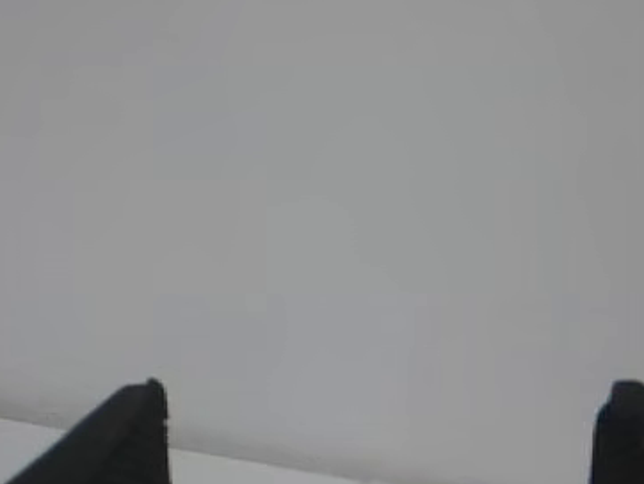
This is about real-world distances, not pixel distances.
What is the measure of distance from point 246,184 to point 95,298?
5.48 inches

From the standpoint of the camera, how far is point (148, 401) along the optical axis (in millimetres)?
111

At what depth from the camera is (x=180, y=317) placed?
576 mm

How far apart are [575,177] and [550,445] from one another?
0.191 metres

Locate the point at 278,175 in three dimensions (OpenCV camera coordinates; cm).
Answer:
(-2.5, -3.9, 51.3)

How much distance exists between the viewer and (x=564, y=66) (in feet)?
1.475

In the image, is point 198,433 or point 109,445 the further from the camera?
point 198,433

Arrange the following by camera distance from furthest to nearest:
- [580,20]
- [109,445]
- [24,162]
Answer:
[24,162], [580,20], [109,445]

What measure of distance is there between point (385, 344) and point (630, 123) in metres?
0.204

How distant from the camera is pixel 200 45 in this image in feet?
1.590

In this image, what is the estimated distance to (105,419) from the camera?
10.6 cm

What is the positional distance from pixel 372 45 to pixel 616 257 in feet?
0.607

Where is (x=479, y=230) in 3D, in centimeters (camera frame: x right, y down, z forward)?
(9.2, -0.7, 50.4)

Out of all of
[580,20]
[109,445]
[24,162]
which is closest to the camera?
[109,445]

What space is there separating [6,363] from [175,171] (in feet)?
0.672

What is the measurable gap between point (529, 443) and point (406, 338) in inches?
4.34

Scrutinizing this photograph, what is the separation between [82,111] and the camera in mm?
520

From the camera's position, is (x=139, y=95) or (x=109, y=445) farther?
(x=139, y=95)

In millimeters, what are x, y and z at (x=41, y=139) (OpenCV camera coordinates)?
(-166, -61, 534)

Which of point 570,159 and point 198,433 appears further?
point 198,433

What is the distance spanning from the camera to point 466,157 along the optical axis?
19.05 inches

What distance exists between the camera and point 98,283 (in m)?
0.577

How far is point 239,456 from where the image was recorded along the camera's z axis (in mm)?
619
